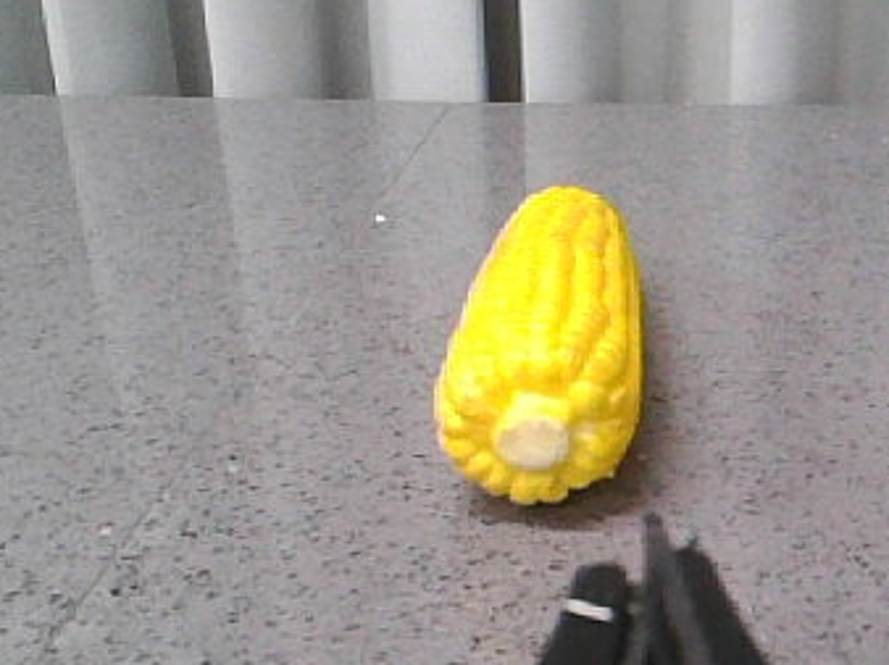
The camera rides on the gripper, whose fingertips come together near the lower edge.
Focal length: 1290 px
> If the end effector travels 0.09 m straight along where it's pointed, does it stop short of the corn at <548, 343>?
Yes.
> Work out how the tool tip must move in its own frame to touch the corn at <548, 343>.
Move 23 mm left, 45 mm down and 184 mm forward.
